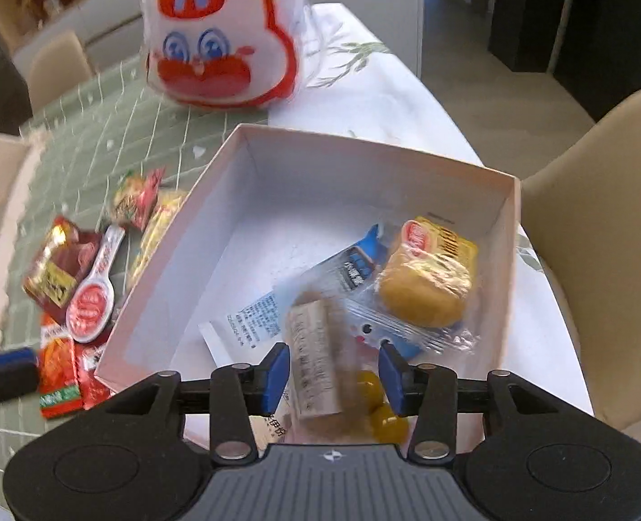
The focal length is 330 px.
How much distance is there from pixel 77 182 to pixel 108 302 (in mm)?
233

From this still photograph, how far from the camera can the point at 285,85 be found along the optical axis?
308 millimetres

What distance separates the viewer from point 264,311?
213mm

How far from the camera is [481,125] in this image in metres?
1.421

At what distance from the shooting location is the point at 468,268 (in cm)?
18.2

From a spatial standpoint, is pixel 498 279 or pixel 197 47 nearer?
pixel 498 279

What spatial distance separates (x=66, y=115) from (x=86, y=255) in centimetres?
43.4

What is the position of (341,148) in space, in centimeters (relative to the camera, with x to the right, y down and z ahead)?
(1.3, -7.5, 21.5)

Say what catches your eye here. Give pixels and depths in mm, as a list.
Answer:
- tan wrapped snack (317,364): 136 mm
- white box (506,246): 171 mm

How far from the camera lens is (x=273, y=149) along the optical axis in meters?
0.235

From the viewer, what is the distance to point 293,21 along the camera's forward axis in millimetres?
258

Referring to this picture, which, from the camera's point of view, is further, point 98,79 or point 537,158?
point 537,158

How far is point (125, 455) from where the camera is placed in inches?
1.86

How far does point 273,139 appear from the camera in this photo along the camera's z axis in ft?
0.746

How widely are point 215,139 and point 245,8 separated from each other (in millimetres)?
144

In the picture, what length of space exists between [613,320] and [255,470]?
21.35 inches

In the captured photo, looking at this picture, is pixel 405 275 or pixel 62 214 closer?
pixel 405 275

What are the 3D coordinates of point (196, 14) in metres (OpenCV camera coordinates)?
(-0.124, -0.242, 0.249)
